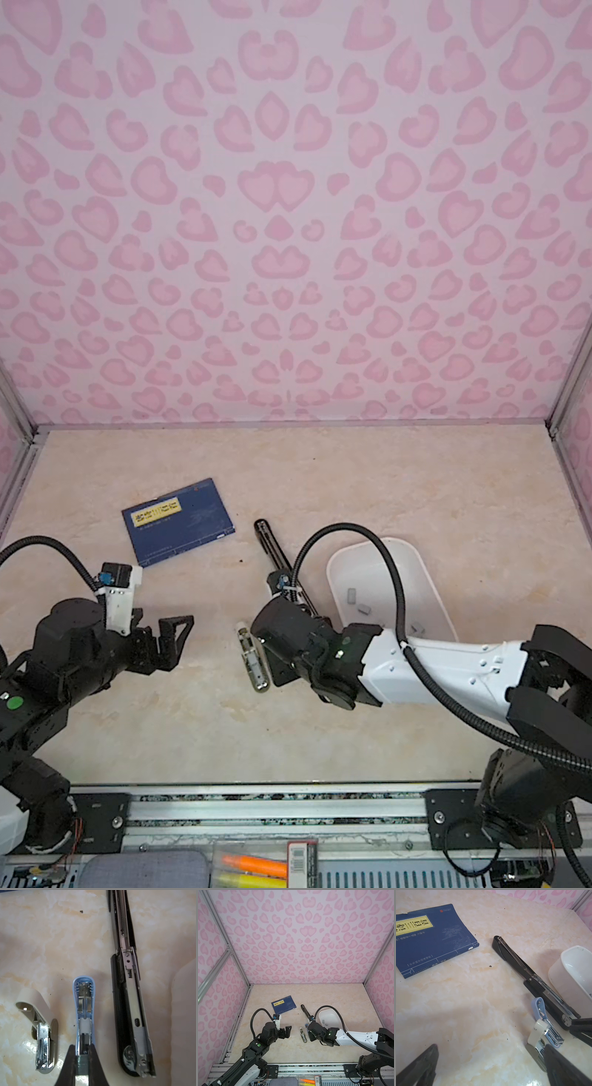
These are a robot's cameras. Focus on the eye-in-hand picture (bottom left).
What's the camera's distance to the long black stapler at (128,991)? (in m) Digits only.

0.139

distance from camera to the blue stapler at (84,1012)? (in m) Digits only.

0.141

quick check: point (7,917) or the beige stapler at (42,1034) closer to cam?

beige stapler at (42,1034)

